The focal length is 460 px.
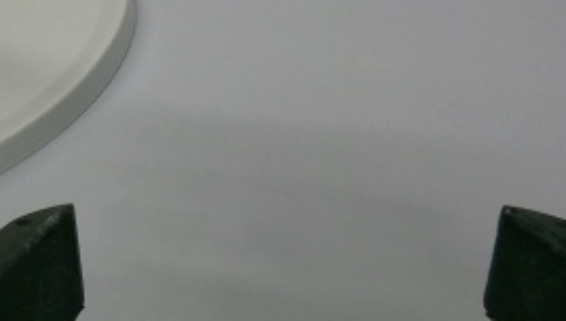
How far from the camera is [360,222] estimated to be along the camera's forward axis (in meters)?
0.142

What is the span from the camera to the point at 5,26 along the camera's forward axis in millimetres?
188

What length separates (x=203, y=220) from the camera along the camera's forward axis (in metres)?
0.140

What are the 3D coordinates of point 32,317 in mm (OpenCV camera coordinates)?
(-40, 25, 67)

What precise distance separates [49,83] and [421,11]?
0.529 ft

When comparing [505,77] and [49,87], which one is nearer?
[49,87]

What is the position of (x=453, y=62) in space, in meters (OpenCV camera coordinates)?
(0.068, -0.039, 0.195)

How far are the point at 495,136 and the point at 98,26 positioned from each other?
0.522 feet

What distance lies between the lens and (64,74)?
0.168m

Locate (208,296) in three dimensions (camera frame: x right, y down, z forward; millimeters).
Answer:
(-21, 38, 124)

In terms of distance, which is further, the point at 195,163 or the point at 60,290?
the point at 195,163

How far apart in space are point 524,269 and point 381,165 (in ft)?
0.254

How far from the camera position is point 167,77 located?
0.599 ft

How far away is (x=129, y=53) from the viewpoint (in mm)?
192

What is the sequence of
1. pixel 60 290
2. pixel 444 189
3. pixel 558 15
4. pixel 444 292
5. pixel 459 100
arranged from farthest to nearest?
pixel 558 15, pixel 459 100, pixel 444 189, pixel 444 292, pixel 60 290

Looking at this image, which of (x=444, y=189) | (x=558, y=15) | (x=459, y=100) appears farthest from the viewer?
(x=558, y=15)

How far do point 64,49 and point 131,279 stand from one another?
0.103m

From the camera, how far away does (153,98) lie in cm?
17.4

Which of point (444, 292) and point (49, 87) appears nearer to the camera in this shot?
point (444, 292)

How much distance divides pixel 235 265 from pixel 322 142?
5.6cm

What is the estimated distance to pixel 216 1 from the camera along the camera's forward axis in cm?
21.8

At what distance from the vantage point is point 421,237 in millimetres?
140

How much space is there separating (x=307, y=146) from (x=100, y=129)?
0.075m
